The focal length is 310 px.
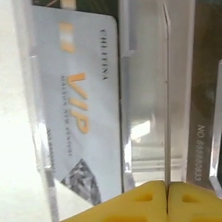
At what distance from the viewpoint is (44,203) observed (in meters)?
0.189

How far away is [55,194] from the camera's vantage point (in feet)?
0.608

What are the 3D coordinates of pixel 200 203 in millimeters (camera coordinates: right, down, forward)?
(22, 23, 75)

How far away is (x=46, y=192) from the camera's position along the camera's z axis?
18.5 cm

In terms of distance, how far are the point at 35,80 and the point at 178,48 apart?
7.1 centimetres

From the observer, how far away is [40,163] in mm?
177

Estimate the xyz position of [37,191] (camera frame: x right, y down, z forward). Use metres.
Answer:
(-0.041, 0.045, 0.185)

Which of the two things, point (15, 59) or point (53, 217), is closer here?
point (15, 59)

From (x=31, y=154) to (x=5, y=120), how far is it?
0.023 m

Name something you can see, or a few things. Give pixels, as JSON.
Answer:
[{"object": "clear plastic sleeve", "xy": [151, 56]}]

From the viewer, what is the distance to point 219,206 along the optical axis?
0.073m

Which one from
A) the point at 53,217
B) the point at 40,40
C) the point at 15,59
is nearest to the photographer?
the point at 40,40

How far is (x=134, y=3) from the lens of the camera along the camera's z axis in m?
0.137

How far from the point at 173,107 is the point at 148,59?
28 millimetres

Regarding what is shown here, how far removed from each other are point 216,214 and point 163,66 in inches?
3.56

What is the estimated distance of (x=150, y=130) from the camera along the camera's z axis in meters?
0.163

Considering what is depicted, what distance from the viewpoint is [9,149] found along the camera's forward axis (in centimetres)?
17.4
